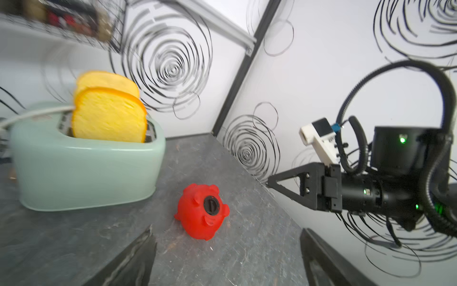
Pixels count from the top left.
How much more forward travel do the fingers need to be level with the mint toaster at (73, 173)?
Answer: ~6.3 inches
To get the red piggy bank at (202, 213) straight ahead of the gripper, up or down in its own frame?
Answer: down
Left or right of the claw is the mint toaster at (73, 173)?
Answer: left
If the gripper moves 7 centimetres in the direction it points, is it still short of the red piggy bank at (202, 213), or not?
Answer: yes
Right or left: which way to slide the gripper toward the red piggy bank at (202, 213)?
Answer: left
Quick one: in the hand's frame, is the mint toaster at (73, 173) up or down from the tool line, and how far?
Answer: down by 2.9 inches
